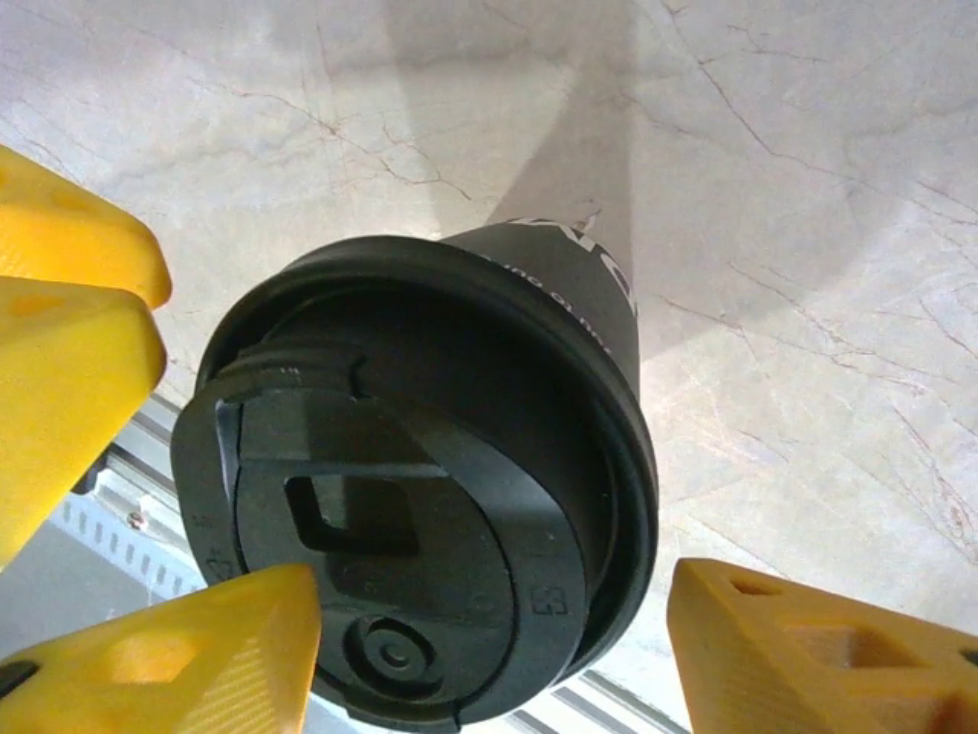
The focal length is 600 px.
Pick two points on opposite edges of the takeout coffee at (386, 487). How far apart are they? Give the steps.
Physical span ≈ 7.6 cm
Endpoints: (182, 513), (653, 454)
Span in the image = √((653 - 182)² + (513 - 454)²) = 475 px
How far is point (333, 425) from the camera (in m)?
0.080
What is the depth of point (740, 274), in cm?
17.6
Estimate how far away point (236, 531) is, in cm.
9.5
